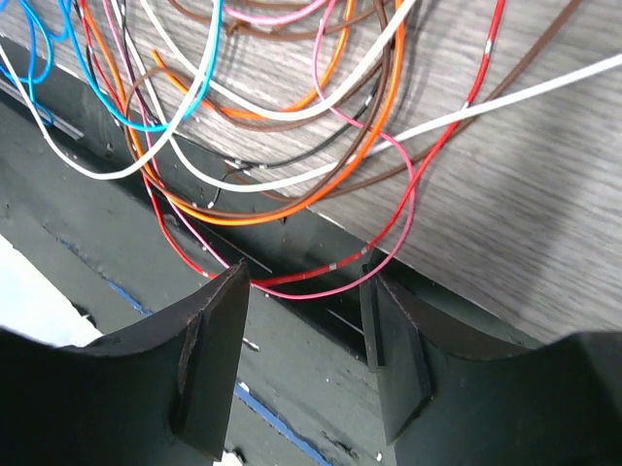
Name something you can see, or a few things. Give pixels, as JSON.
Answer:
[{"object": "thin pink wire", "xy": [410, 216]}]

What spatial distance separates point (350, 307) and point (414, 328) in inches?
2.67

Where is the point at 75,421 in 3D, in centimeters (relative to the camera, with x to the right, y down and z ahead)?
(-3.0, 2.4, 4.8)

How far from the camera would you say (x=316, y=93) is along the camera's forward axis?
120 millimetres

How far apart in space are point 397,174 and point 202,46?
3.44 inches

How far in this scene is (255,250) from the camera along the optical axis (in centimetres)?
16.8

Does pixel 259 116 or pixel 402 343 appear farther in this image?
pixel 259 116

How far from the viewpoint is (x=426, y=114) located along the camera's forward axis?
10.5cm

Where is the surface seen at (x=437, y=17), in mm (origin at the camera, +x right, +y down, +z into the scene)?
(32, -55, 97)

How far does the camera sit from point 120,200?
19.6cm

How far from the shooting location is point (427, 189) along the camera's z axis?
0.366 feet

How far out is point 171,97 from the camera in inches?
6.12

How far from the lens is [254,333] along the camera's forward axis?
6.67 inches

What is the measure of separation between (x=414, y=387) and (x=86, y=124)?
9.00 inches

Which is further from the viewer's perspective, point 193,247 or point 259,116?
point 193,247

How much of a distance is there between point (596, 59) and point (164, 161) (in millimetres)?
157

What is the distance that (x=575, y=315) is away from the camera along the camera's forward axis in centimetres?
10.0

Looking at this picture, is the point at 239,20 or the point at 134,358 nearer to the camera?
the point at 134,358
